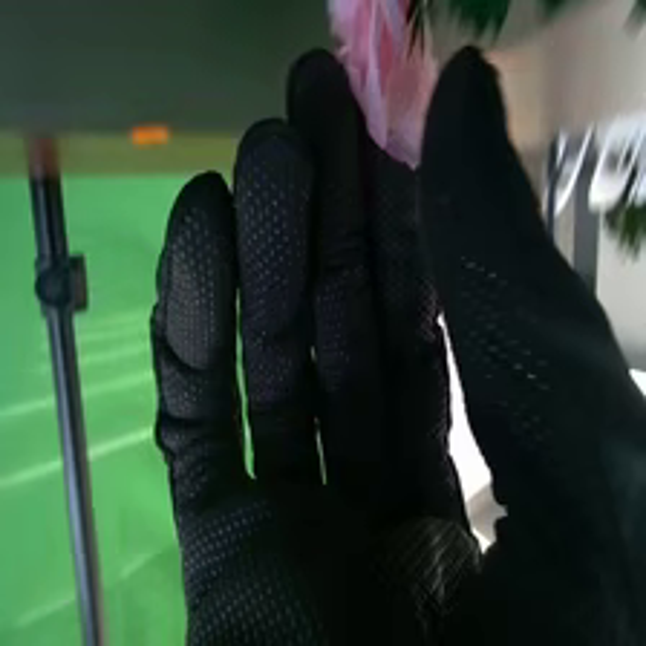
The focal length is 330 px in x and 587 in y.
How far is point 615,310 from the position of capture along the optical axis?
10.319 ft

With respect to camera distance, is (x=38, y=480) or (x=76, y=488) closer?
(x=76, y=488)

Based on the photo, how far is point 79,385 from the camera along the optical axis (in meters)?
0.31

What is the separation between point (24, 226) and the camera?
0.96 metres

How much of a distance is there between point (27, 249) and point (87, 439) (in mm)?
373

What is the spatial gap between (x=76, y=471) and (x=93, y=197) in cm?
90.6

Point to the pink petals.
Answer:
(382, 73)

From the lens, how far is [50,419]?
40.50 inches

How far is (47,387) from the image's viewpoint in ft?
3.35

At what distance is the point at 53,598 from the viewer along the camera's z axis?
1.05 m

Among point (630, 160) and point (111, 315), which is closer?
point (111, 315)

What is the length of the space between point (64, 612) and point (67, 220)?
0.73 metres

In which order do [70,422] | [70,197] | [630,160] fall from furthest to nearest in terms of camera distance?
[630,160] > [70,197] > [70,422]

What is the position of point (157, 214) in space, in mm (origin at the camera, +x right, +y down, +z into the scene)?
(-569, -201, 1092)

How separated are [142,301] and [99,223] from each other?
18.4 centimetres

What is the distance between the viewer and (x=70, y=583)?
1.08 m

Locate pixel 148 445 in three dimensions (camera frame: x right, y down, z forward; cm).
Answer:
(-63.4, 25.1, 115.6)

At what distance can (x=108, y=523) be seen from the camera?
1.12m
